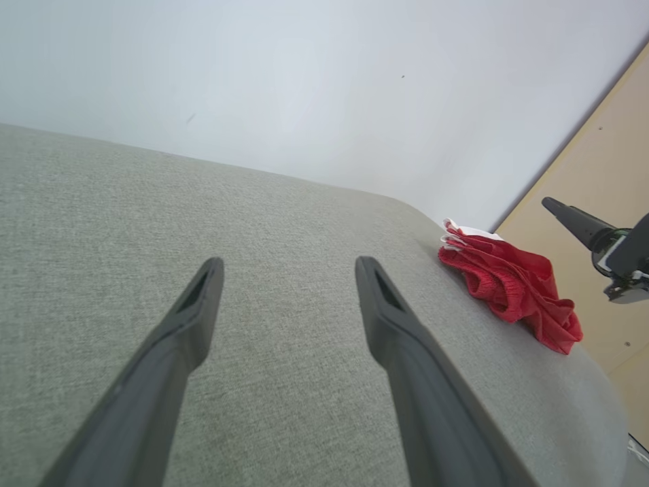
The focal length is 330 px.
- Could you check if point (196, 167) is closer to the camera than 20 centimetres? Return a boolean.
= False
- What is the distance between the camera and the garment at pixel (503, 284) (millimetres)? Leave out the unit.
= 377
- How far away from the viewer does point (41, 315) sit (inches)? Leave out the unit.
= 4.8
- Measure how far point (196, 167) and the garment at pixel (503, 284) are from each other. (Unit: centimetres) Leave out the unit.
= 34.8
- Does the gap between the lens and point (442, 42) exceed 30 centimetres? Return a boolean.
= True
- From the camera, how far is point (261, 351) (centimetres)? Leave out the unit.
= 17.7
